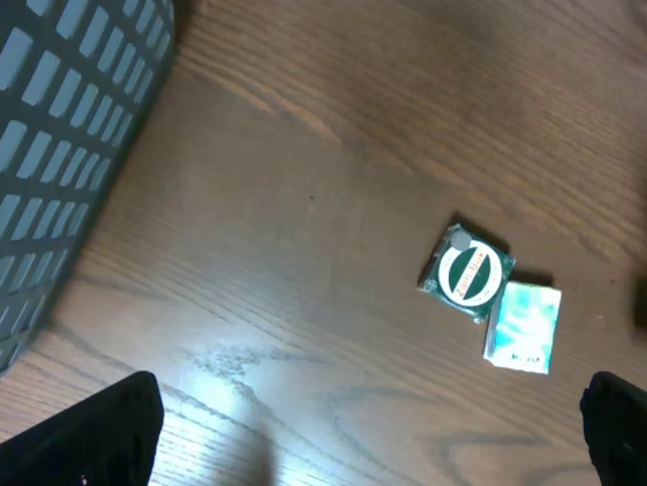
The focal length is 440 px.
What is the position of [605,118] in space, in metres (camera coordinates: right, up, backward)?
(0.273, 0.121, -0.394)

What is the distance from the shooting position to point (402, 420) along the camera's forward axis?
38.8 centimetres

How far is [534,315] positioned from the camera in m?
0.361

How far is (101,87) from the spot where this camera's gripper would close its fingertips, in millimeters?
271

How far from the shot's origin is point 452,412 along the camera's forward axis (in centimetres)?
38.8

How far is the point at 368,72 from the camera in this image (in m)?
0.393

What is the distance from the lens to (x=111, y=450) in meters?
0.086

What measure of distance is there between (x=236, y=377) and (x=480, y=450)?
0.759 ft

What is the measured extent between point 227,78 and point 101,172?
5.15 inches

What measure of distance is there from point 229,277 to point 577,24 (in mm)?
404

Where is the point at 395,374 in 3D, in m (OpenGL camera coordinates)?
(0.066, -0.118, -0.389)

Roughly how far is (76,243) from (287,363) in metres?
0.196

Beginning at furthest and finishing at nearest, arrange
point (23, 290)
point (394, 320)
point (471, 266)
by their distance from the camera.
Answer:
point (394, 320) > point (471, 266) > point (23, 290)

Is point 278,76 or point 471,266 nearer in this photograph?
point 471,266

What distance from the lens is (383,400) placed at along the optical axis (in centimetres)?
38.8

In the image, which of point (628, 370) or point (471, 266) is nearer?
point (471, 266)

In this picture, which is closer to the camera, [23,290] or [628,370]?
[23,290]

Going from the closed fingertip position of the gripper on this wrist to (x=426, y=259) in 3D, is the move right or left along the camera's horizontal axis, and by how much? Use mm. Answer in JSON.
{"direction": "right", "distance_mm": 85}

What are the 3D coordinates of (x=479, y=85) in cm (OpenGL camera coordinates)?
(14.5, 14.6, -39.4)

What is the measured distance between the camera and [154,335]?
0.388 meters

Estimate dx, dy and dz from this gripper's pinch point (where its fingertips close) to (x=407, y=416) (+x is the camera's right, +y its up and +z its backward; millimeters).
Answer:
(67, -122, -294)

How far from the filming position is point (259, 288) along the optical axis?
1.277 feet

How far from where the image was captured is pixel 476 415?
0.388 metres

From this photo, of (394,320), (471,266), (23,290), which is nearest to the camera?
(23,290)

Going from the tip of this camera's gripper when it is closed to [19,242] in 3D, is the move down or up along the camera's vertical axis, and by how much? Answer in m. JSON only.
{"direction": "up", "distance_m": 0.034}

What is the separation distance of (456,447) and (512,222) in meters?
0.214

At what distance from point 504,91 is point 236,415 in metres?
0.380
